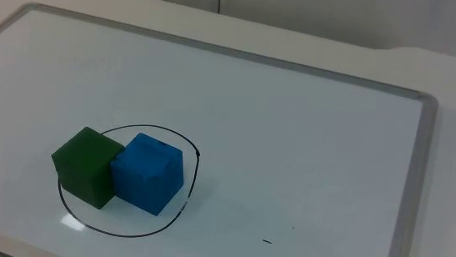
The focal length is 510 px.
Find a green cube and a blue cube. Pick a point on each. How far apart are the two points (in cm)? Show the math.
Green cube: pixel (82, 160), depth ≈ 46.9 cm
Blue cube: pixel (147, 171), depth ≈ 45.5 cm
Offset in the image plane ≈ 6.2 cm
Depth offset = 46.9 − 45.5 = 1.4 cm
Straight-line distance = √(offset in the image plane² + depth offset²) = √(6.2² + 1.4²) = 6.4 cm
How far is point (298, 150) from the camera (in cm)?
54.3
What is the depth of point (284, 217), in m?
0.483
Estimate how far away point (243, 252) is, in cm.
45.7
